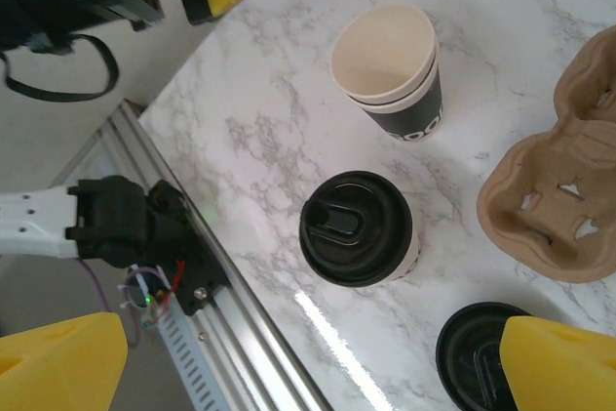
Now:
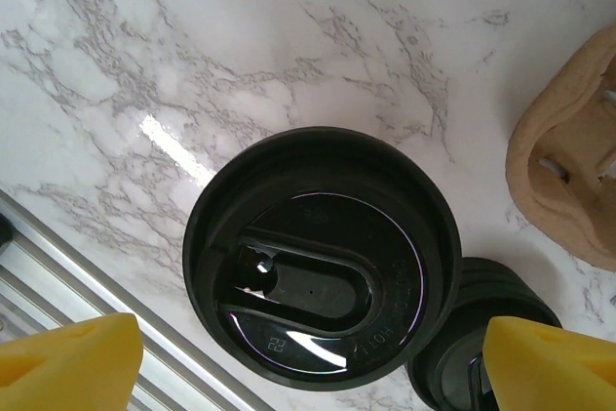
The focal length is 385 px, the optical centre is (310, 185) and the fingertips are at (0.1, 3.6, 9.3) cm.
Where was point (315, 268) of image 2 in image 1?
[343, 211]
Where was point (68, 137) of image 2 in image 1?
[264, 227]
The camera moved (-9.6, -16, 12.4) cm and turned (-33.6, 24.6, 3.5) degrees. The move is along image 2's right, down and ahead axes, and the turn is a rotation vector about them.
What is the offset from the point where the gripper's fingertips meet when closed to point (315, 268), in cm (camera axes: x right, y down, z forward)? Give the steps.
Match in image 1: (343, 211)
Lens distortion: small
Without the rotation = (343, 211) rotated by (33.6, -24.6, -3.5) degrees = (152, -42)
Parallax in y = -42 - 268 = -310 px
Pixels from centre = -42 - 185 = -227 px
Depth = (focal length * move down - pixels from centre * move ahead) / parallax = (385 * (-16) - (-227) * 12.4) / (-310) = (-6160 - (-2814.8)) / (-310) = -3345.2 / (-310) = 10.8 cm
Right of the camera = (x - centre x) * depth / focal length = (315 - 310) * 10.8 / 385 = 0.1 cm
Down from the camera = (y - centre y) * depth / focal length = (268 - 185) * 10.8 / 385 = 2.3 cm
From the fingertips = (right, down, depth) - fingertips = (0.1, 2.3, 10.8) - (0.1, 3.6, 9.3) = (0.0, -1.3, 1.5) cm
Would closing now pinch that exact spot? no
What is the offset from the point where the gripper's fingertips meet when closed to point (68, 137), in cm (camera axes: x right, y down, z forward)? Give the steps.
Match in image 1: (264, 227)
Lens distortion: small
Without the rotation = (264, 227) rotated by (33.6, -24.6, -3.5) degrees = (45, -23)
Parallax in y = -23 - 137 = -160 px
Pixels from centre = -23 - 185 = -208 px
Depth = (focal length * move down - pixels from centre * move ahead) / parallax = (385 * (-16) - (-208) * 12.4) / (-160) = (-6160 - (-2579.2)) / (-160) = -3580.8 / (-160) = 22.4 cm
Right of the camera: about -14.2 cm
Down from the camera: about -2.9 cm
From the fingertips = (right, down, depth) - fingertips = (-14.2, -2.9, 22.4) - (0.1, 3.6, 9.3) = (-14.3, -6.5, 13.1) cm
Would closing now pinch that exact spot? no
